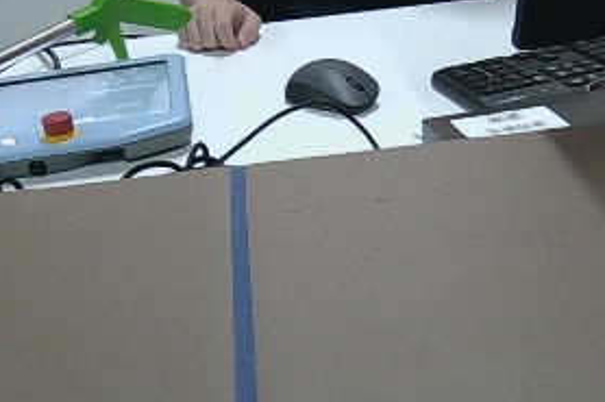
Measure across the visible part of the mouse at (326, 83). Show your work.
True size: about 9.3 cm
Edge pixels: (290, 76), (378, 93)
Size in pixels = sqrt((378 - 290)^2 + (93 - 76)^2) = 90 px
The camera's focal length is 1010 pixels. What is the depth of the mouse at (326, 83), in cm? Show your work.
Depth = focal length * true size / size in pixels = 1010 * 9.3 / 90 = 104.4 cm
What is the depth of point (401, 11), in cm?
131.1
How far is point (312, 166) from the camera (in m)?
0.66
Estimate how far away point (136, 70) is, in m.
1.10
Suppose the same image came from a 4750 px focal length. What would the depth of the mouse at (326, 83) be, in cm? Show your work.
Depth = focal length * true size / size in pixels = 4750 * 9.3 / 90 = 490.8 cm
